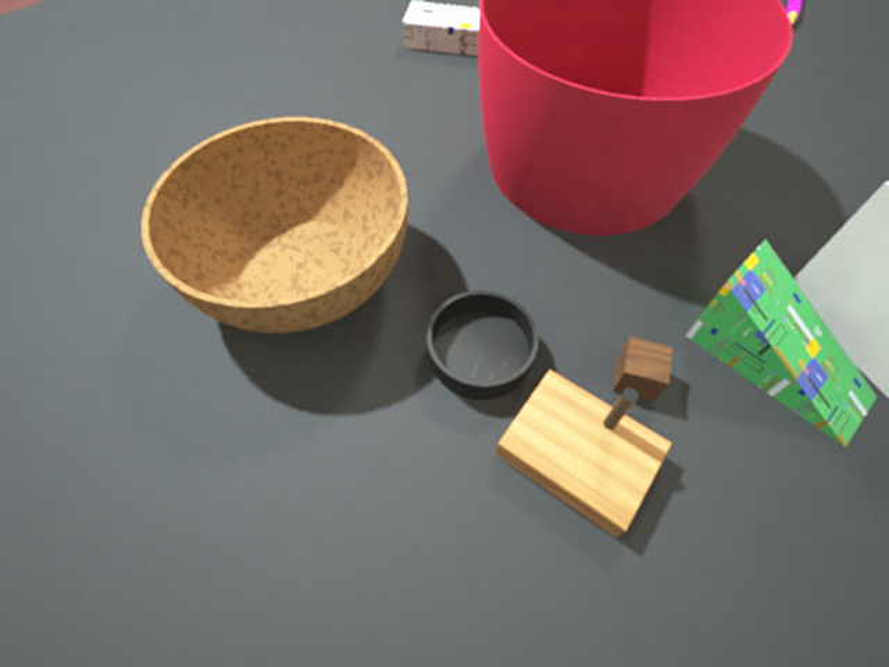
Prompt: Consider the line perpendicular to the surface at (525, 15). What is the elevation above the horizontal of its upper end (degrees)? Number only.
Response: 5

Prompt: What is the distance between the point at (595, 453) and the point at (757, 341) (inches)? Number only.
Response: 4.2

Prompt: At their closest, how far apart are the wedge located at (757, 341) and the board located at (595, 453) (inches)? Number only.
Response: 2.8

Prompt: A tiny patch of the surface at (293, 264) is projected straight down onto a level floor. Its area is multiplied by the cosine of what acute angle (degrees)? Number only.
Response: 0

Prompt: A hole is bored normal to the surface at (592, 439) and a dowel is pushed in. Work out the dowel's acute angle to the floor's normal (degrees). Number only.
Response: 0

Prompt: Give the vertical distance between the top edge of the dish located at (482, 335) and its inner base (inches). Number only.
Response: 0.6

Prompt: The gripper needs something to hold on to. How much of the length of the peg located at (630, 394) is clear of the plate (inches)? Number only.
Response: 1.3

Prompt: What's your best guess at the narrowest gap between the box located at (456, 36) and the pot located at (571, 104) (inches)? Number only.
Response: 2.8

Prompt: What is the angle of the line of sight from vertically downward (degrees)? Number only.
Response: 31

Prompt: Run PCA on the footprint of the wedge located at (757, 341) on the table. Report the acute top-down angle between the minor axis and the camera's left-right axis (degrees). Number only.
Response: 45

